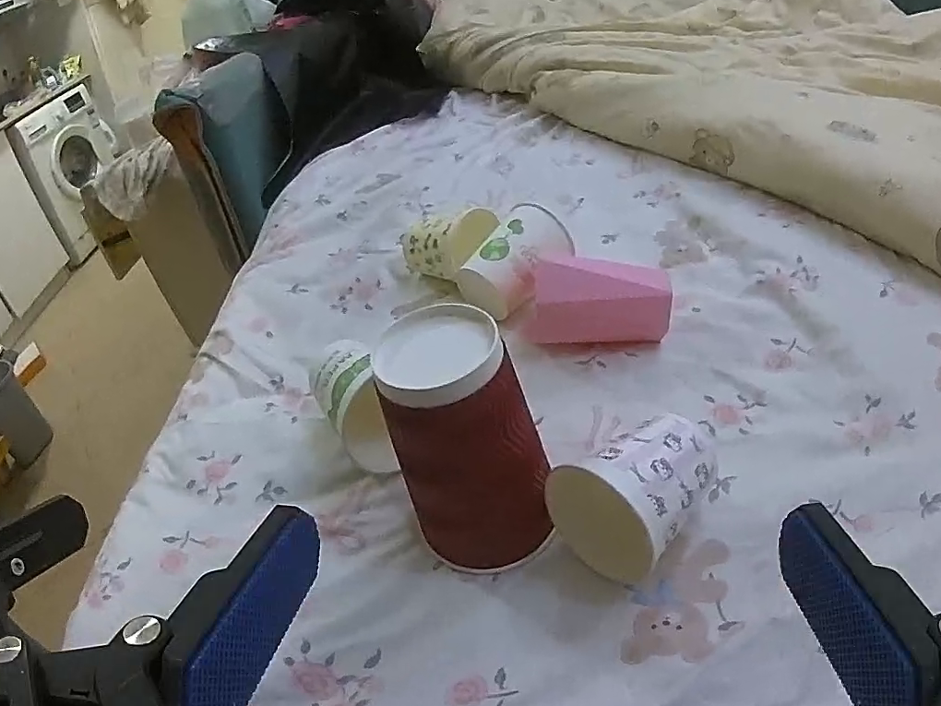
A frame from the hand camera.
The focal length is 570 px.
Checking: how far is the green logo at pixel (496, 249) from my camera right now in cm? Return JSON.
Answer:
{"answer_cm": 43.0}
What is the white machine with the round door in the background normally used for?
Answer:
It is normally used for washing clothes.
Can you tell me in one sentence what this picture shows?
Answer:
Several paper cups and a pink angular object lie on a floral bedsheet in front of a gripper, with a rumpled cream quilt and a washing machine in the background.
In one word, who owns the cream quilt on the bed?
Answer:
Unknown
I'm wondering whether the dark red ribbed cup at pixel (466, 437) is less wide than 5 centimeters. Return JSON.
Answer:
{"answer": false}
